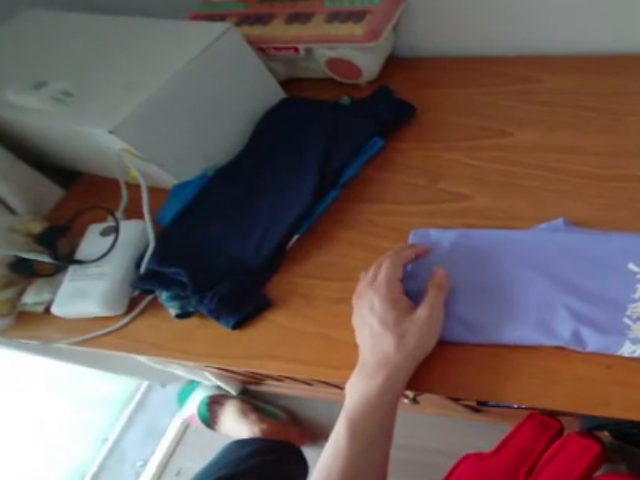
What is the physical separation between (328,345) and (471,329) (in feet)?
0.497

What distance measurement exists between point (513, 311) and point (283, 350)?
242mm

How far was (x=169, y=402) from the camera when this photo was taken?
1.226 m

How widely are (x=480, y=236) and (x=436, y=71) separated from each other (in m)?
0.358

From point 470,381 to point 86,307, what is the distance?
1.379ft

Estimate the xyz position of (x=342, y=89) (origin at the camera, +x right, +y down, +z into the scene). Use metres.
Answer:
(0.039, -0.261, 0.727)

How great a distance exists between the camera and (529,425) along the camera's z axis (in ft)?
1.900

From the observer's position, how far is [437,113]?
0.636m

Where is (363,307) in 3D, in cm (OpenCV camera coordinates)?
(3.4, 7.6, 42.5)

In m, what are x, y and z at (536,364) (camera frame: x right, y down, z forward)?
(0.175, 0.138, 0.367)

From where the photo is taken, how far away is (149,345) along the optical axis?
59.1 centimetres

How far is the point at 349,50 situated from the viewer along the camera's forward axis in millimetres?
663

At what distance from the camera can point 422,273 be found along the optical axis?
0.453 metres

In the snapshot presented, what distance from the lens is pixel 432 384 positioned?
403mm

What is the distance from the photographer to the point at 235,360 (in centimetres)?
54.1

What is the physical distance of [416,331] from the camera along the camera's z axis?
15.34 inches
